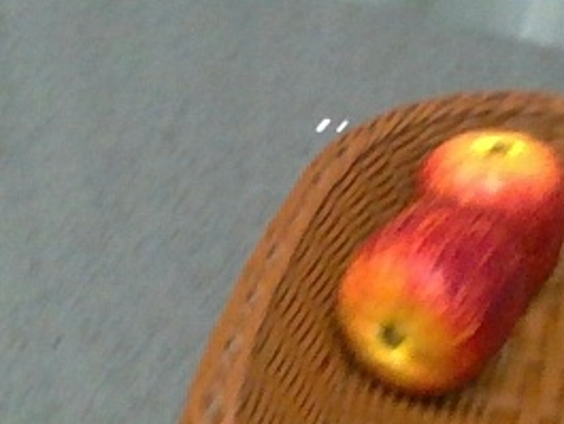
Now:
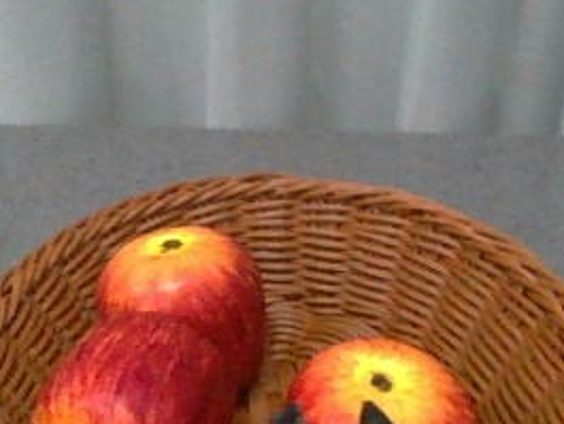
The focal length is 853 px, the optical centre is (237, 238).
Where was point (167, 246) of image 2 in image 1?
[494, 149]
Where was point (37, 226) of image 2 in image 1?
[347, 97]
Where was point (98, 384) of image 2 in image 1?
[420, 254]
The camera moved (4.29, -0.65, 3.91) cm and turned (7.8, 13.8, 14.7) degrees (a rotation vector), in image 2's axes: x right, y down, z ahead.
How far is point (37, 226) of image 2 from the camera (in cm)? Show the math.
In image 1: (347, 97)
Lens distortion: small
Corrected for the turn = (347, 97) rotated by (-7.8, -13.8, -14.7) degrees = (118, 217)
Disparity in x = 118 - 37 = 81 px
Pixels from centre = 118 - 237 = -119 px
Depth = (focal length * move right - pixels from centre * move ahead) / disparity = (853 * 4.29 - (-119) * 3.91) / 81 = (3659.37 - (-465.29)) / 81 = 4124.66 / 81 = 50.9 cm
